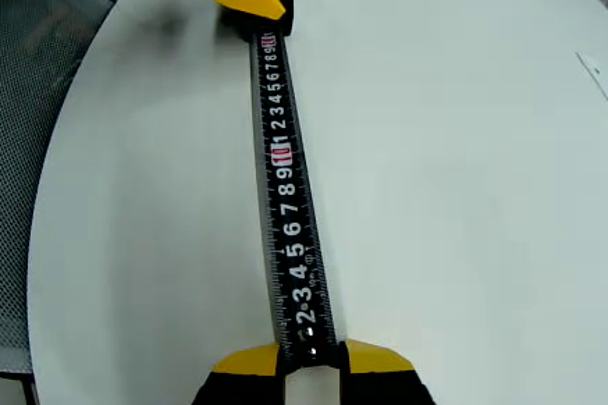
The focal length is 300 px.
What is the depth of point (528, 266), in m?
0.13
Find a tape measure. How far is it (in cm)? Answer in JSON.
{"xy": [297, 272], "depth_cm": 12.0}
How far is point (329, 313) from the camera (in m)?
0.11
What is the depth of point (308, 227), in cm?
12.8
